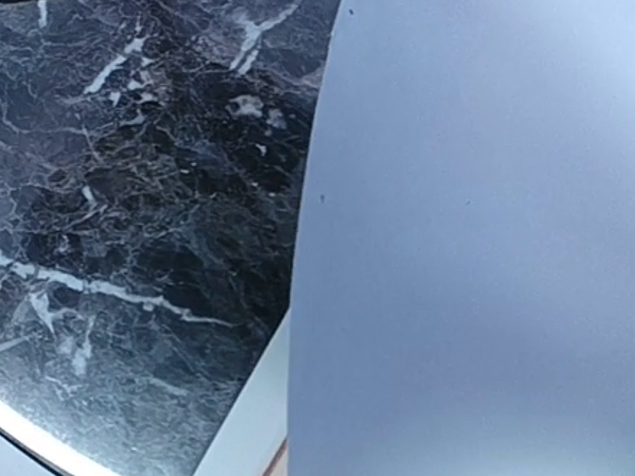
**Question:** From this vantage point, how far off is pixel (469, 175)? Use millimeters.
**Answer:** 215 millimeters

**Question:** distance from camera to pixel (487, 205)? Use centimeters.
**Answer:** 21.3 centimeters

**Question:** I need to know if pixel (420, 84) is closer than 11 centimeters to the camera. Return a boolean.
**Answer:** False

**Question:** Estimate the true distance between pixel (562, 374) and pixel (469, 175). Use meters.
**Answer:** 0.101 meters

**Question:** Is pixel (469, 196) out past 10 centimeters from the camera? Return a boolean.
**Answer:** True

